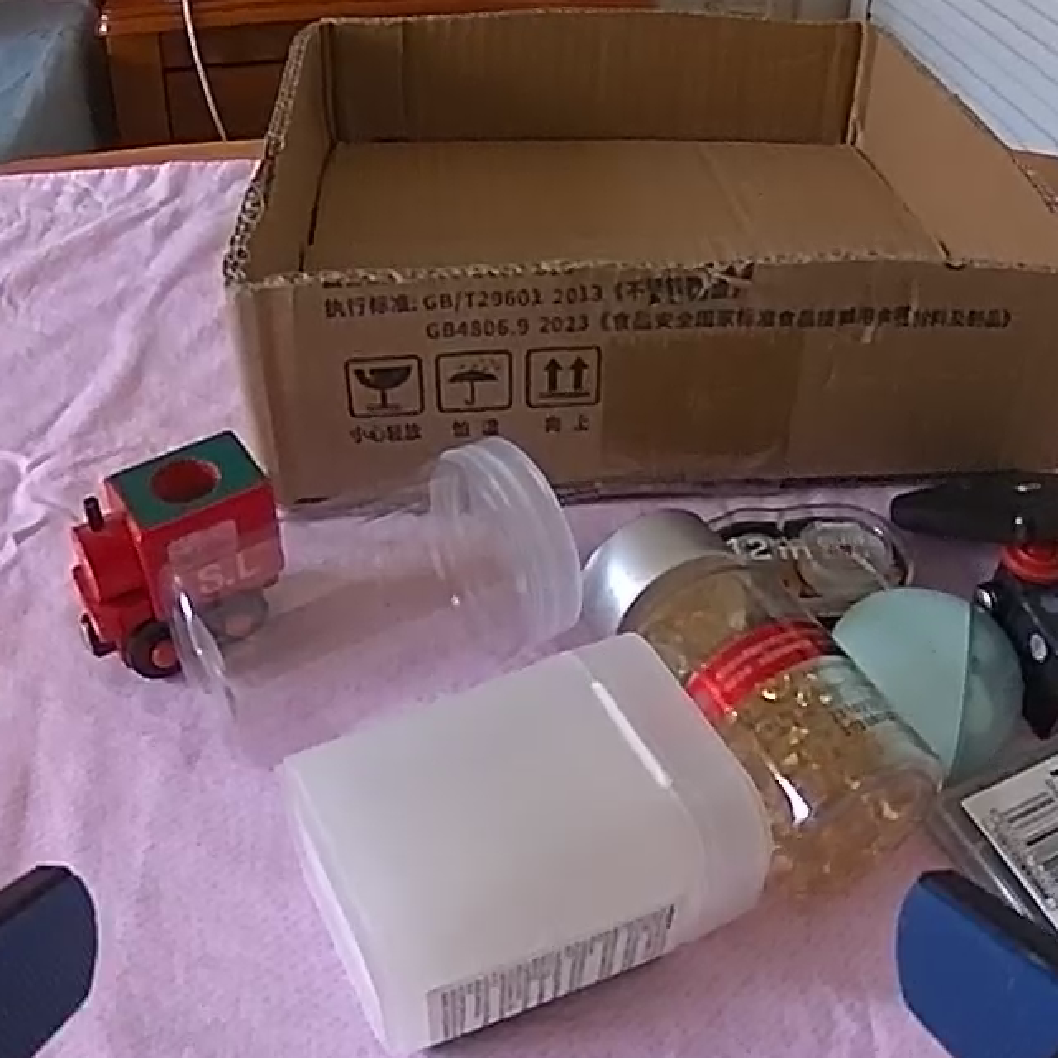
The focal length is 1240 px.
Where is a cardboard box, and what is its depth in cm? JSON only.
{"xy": [782, 301], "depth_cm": 31.1}
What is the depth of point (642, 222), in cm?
45.3
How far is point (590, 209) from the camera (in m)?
0.463
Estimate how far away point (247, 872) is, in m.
0.264
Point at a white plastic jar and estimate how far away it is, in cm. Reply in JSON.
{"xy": [516, 838], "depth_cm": 22.3}
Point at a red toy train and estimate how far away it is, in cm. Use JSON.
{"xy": [185, 526], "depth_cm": 28.0}
